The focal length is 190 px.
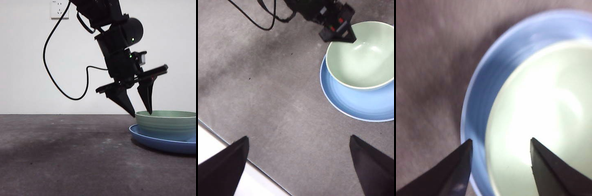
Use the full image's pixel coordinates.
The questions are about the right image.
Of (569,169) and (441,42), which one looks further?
(441,42)

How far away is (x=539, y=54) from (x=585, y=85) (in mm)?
66

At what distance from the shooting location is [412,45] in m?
0.165

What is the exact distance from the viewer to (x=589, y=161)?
17.4 cm

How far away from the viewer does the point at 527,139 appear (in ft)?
0.583

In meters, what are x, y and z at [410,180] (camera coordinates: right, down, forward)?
(-0.070, 0.070, 0.163)

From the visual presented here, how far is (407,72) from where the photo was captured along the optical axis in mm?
164

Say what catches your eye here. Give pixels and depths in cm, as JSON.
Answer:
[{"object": "green bowl", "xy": [561, 119], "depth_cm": 18.8}]

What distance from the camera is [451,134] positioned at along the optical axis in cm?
17.1

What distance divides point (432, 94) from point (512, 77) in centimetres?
7.1

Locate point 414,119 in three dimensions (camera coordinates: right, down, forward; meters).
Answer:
(-0.068, 0.018, 0.164)

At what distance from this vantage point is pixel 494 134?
0.505 ft

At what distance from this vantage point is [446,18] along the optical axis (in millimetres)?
171

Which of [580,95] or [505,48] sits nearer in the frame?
[505,48]

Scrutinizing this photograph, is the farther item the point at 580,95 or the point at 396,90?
the point at 580,95

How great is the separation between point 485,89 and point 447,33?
0.197 feet

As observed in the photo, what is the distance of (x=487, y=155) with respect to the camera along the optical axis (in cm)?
14.1

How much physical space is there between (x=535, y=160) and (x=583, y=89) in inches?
4.30
